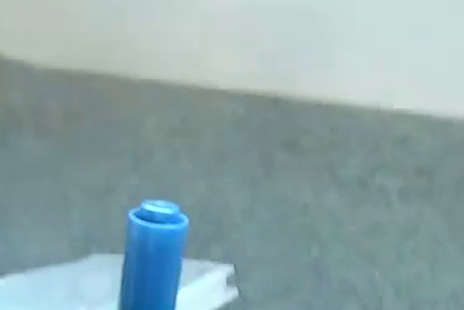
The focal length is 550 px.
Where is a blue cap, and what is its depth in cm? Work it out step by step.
Pixel: (158, 224)
Endpoints: (119, 297), (175, 305)
Apparent span = sqrt((175 - 119)**2 + (305 - 297)**2) = 57 px
Actual span ~ 1.3 cm
Distance = focal length * actual span / apparent span = 550 * 1.3 / 57 = 12.5 cm
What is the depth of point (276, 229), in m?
0.434
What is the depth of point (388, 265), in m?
0.389
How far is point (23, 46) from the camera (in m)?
0.677
